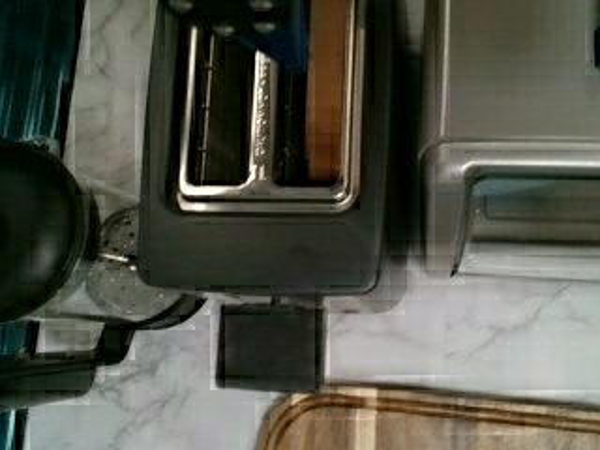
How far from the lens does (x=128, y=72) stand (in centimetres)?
54.7

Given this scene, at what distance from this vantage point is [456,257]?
1.115ft

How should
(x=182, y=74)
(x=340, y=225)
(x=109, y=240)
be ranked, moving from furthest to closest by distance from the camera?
(x=109, y=240) > (x=182, y=74) > (x=340, y=225)

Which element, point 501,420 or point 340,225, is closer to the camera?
point 340,225

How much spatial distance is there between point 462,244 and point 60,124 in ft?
1.344

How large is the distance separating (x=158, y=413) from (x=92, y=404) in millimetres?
60

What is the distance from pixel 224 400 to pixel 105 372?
0.108 m

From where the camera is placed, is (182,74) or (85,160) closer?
(182,74)

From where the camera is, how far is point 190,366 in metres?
0.489

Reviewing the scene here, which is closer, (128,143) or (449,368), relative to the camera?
(449,368)

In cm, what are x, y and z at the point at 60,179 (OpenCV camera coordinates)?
(-13.1, -2.5, 32.6)

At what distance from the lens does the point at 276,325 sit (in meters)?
0.328

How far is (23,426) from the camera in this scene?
51.4cm

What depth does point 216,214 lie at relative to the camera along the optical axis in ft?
1.019

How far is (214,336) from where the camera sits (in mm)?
489

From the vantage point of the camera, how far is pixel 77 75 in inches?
22.01

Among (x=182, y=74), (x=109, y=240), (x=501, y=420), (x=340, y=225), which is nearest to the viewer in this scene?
(x=340, y=225)

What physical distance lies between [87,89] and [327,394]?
35.6 centimetres

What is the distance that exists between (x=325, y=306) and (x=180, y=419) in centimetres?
21.7

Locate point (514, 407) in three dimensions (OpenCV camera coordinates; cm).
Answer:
(15.5, 13.2, 41.2)

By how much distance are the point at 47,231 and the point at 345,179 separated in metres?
0.161

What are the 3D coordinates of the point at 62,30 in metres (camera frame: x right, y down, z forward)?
(-0.231, -0.189, 0.578)

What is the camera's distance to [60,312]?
1.141ft
